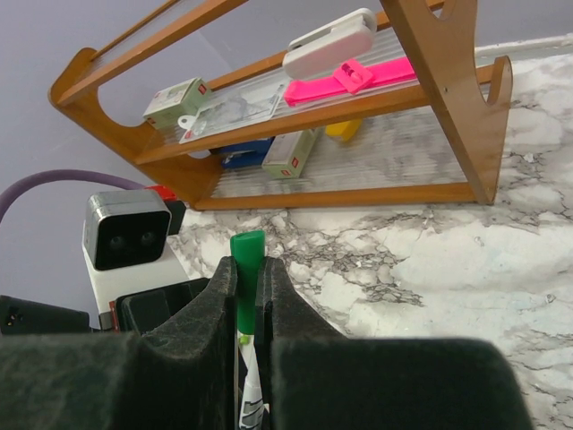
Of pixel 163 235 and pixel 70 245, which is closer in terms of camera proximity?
pixel 163 235

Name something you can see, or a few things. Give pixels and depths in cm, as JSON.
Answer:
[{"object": "green cap", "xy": [248, 268], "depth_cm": 13.7}]

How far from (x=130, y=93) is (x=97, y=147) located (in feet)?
0.40

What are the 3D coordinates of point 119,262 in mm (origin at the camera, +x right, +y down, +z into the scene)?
(-98, 27, 222)

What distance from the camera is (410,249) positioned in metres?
0.42

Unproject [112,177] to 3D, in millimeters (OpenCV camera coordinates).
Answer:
(-121, -26, 264)

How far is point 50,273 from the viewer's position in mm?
671

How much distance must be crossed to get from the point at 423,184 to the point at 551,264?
0.16 meters

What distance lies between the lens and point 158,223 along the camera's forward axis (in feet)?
0.73

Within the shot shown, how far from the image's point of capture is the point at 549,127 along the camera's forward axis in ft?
1.33

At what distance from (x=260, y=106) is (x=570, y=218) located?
32.7cm

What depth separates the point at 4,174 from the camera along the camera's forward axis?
1.991 feet

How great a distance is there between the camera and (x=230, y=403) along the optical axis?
7.9cm

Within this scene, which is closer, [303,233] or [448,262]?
[448,262]

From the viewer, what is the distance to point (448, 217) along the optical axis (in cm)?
41.8

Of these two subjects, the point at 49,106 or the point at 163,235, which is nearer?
the point at 163,235

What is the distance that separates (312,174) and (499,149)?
0.25m

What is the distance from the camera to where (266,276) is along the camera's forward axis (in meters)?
0.12
